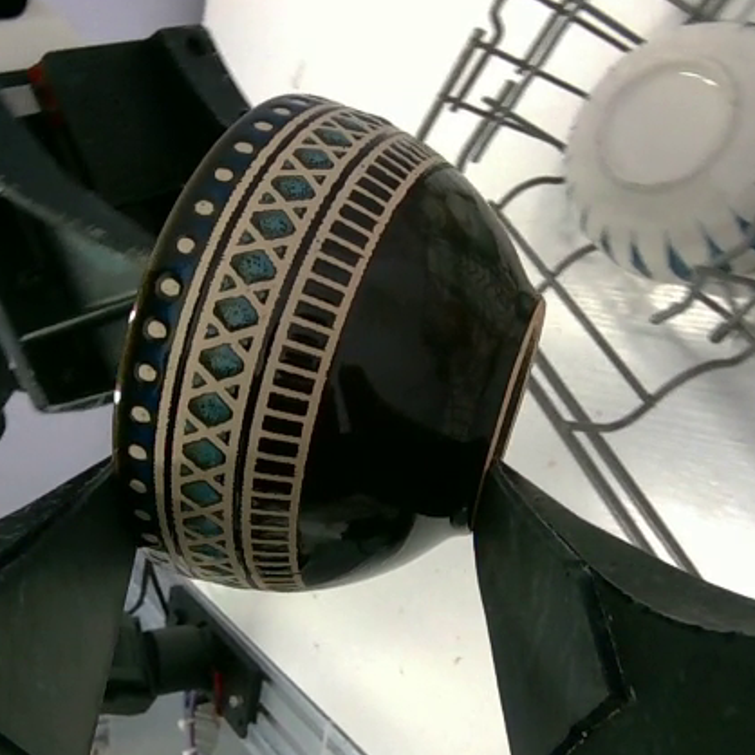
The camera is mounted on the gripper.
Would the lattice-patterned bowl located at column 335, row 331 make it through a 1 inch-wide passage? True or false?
false
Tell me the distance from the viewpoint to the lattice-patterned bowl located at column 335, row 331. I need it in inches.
4.6
